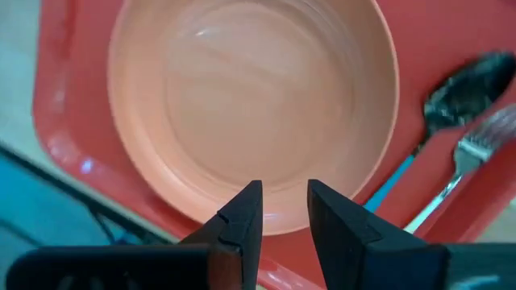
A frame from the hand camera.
> Need to align with the plate near (251,105): what's my horizontal and vertical correction in meters? No need to be exact. Format: JSON Count right and down as positive.
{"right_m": -0.02, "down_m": 0.00}
> Along the approach direction, how far must the gripper still advance to reach the plate near (251,105) in meters? No need to be exact. Format: JSON
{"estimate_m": 0.15}
